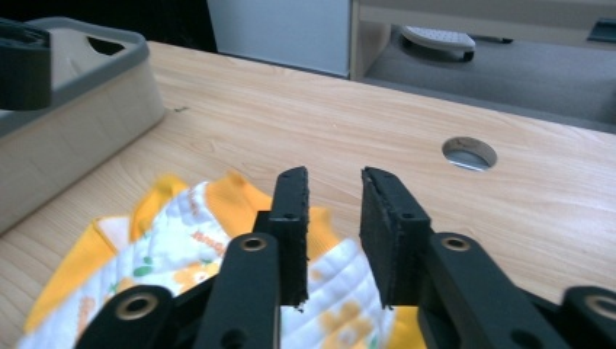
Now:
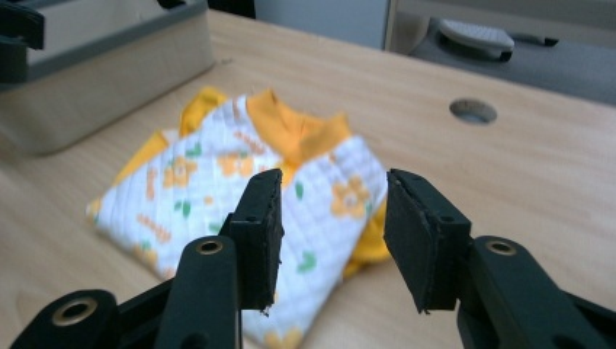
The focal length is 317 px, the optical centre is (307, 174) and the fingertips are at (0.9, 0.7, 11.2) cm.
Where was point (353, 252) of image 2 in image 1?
out of view
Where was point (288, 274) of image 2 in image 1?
out of view
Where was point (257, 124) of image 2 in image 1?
[221, 216]
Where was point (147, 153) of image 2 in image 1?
[83, 260]
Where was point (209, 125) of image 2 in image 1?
[164, 225]
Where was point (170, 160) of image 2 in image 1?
[113, 281]
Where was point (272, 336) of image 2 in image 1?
out of view
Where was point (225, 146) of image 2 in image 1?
[184, 253]
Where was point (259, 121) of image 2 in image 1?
[222, 212]
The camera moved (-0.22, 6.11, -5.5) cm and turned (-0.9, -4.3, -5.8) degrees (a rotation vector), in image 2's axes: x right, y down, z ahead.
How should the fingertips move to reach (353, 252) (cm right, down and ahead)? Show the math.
Match in image 1: out of view, so can't triangulate
Depth ~ 20.7 cm
Right of the camera = (x - centre x) * depth / focal length = (353 - 307) * 20.7 / 317 = 3.0 cm
Down from the camera = (y - centre y) * depth / focal length = (252 - 174) * 20.7 / 317 = 5.1 cm
From the fingertips = (right, down, depth) - fingertips = (3.0, 5.1, 20.7) - (0.9, 0.7, 11.2) = (2.1, 4.4, 9.5) cm
Between the fingers? no
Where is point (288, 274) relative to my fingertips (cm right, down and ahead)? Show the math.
Match in image 1: out of view, so can't triangulate
Depth ~ 19.2 cm
Right of the camera = (x - centre x) * depth / focal length = (288 - 307) * 19.2 / 317 = -1.2 cm
Down from the camera = (y - centre y) * depth / focal length = (274 - 174) * 19.2 / 317 = 6.1 cm
From the fingertips = (right, down, depth) - fingertips = (-1.2, 6.1, 19.2) - (0.9, 0.7, 11.2) = (-2.1, 5.4, 8.0) cm
Between the fingers? no
